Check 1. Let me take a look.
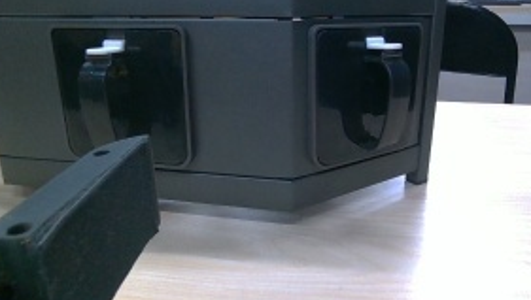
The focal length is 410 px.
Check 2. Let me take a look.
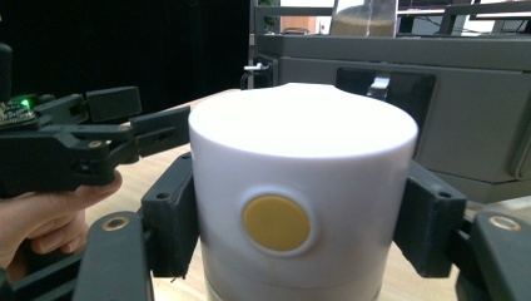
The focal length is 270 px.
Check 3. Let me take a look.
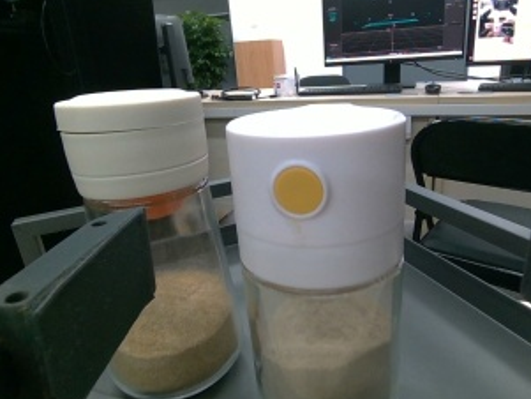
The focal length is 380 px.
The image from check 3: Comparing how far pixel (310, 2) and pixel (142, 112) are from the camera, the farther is pixel (310, 2).
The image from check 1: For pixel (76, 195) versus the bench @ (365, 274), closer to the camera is pixel (76, 195).
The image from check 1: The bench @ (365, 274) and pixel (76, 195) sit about 0.154 m from each other.
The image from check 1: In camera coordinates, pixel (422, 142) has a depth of 0.273 m.
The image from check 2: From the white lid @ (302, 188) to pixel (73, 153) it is 0.145 m.
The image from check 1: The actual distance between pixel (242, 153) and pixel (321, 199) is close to 0.053 m.
